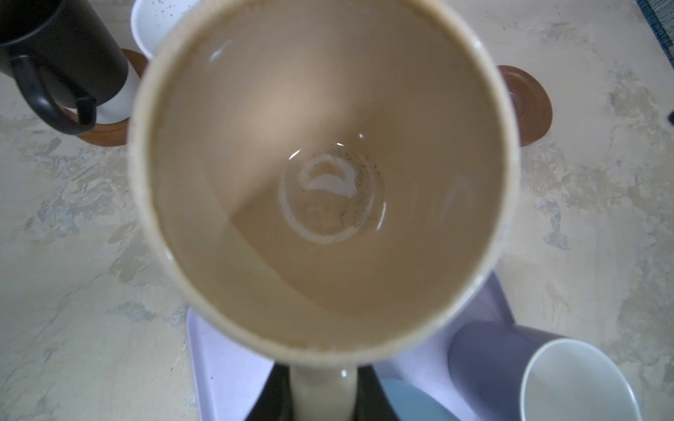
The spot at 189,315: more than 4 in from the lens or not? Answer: yes
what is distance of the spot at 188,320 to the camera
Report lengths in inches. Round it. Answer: 8 in, roughly.
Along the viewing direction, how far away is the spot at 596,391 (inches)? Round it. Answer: It's 7 in away.
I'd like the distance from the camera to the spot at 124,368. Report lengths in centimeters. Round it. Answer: The camera is 21 cm from the spot at 124,368.
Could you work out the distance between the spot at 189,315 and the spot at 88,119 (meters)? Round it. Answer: approx 0.18 m
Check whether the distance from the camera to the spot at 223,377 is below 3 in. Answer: no
